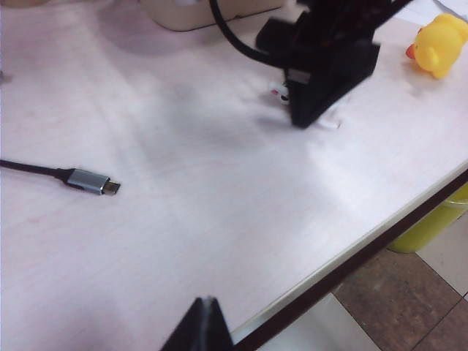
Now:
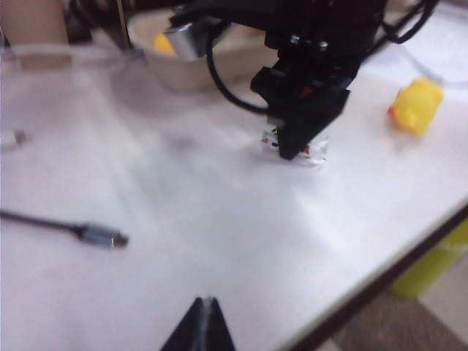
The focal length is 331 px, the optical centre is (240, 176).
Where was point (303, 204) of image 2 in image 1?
[310, 153]
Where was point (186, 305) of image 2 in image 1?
[181, 257]
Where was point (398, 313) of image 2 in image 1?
[396, 267]
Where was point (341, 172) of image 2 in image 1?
[352, 119]
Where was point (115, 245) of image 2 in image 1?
[105, 193]
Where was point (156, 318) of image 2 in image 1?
[149, 270]
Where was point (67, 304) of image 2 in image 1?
[53, 255]
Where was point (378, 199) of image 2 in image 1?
[392, 149]
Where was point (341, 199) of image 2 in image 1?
[351, 149]
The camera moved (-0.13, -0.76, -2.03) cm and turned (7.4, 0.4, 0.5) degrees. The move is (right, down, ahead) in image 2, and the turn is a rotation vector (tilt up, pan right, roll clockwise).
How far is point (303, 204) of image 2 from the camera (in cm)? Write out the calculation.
Match in image 1: (310, 153)
Lens distortion: small
With the camera's turn undone = (310, 153) rotated by (-7.4, -0.4, -0.5) degrees = (308, 195)
Disparity in y = 195 - 204 = -9 px, too small to triangulate
Depth by eye: about 24.8 cm
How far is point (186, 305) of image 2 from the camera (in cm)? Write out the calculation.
Match in image 1: (181, 257)
Lens distortion: small
With the camera's turn undone = (181, 257) rotated by (-7.4, -0.4, -0.5) degrees = (177, 305)
Disparity in x = 177 - 186 = -9 px, too small to triangulate
Depth by eye: about 18.9 cm
